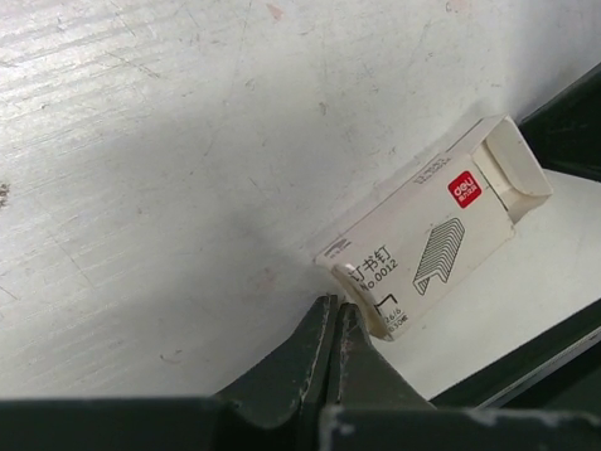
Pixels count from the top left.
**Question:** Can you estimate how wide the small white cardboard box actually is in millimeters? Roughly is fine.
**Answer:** 33

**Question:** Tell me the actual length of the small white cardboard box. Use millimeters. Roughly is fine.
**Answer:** 69

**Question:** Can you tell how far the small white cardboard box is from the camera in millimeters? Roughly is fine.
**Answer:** 140

